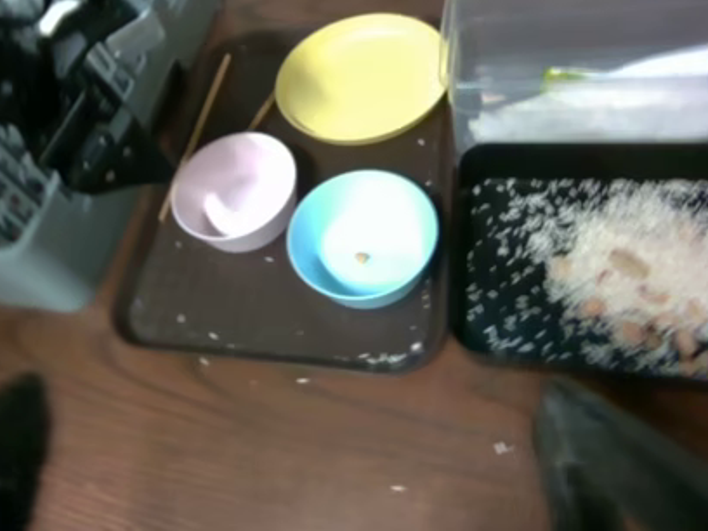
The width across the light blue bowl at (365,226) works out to 11.5 cm.
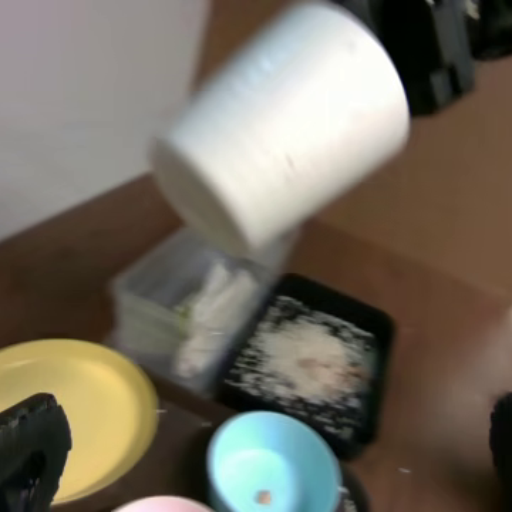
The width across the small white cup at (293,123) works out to 6.7 cm.
